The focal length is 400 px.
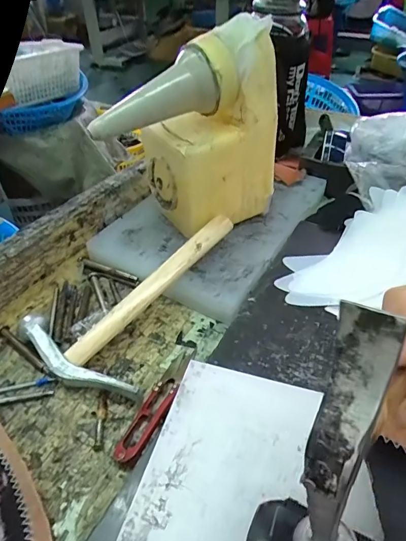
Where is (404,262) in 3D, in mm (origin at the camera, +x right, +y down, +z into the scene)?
(207, -8, 409)

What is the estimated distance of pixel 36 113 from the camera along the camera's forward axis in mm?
1308

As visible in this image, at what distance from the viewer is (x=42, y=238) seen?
42.2cm

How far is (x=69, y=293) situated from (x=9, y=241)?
0.273 feet

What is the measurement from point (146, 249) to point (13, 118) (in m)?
1.09

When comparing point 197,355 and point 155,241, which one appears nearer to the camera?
point 197,355

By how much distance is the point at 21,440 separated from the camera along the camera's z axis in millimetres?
325

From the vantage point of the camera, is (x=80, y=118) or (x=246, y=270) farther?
(x=80, y=118)

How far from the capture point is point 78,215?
458 millimetres

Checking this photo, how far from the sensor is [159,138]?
0.43 meters

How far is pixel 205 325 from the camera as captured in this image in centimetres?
41.6

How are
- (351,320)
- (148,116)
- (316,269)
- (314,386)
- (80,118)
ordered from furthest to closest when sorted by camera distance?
(80,118), (316,269), (148,116), (314,386), (351,320)

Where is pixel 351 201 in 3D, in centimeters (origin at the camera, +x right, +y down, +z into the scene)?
(19.3, -9.0, 51.4)

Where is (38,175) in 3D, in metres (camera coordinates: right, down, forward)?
(-0.521, -0.302, 1.259)

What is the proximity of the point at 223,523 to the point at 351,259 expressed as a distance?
0.30 m

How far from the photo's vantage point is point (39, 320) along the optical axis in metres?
0.39

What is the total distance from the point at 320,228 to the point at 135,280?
24.0 centimetres

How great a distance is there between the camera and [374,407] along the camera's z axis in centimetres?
15.8

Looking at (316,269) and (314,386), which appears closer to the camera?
(314,386)

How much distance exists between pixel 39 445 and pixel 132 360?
0.10 m

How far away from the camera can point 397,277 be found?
0.40 m

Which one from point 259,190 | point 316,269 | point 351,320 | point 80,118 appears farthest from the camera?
point 80,118

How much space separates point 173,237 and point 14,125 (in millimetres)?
1082
